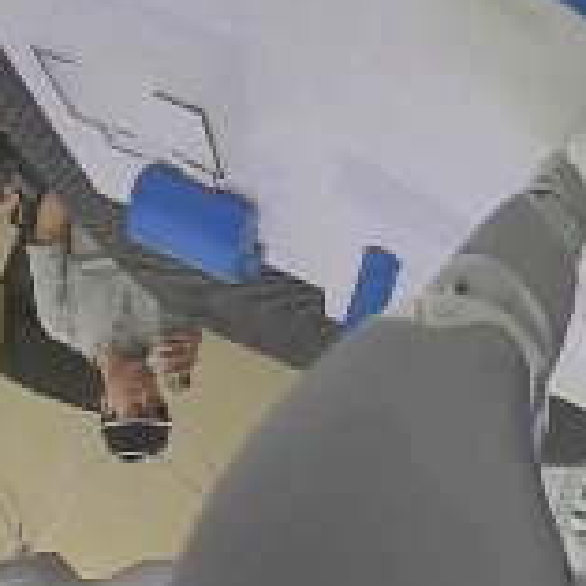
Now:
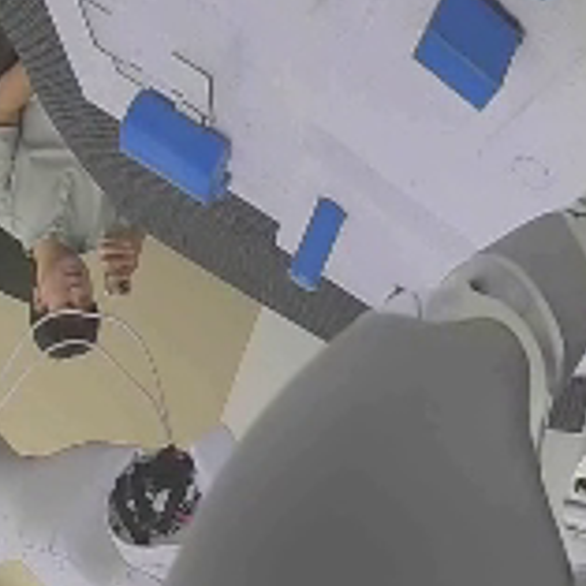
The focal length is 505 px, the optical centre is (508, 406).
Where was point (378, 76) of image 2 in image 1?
[425, 50]
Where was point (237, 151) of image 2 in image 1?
[264, 213]
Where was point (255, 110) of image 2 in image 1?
[274, 153]
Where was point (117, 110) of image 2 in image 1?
[120, 192]
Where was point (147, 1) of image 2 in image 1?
[111, 36]
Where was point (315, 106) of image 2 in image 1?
[346, 126]
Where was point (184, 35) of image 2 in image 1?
[162, 66]
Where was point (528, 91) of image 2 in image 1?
out of view
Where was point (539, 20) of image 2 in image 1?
out of view
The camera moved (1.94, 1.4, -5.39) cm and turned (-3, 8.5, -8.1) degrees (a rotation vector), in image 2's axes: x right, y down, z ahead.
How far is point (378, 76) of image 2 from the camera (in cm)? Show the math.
In image 1: (425, 50)
Lens distortion: too large to triangulate
Estimated depth ≈ 15.2 cm
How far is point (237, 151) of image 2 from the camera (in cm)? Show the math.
In image 1: (264, 213)
Lens distortion: too large to triangulate
Estimated depth ≈ 25.0 cm
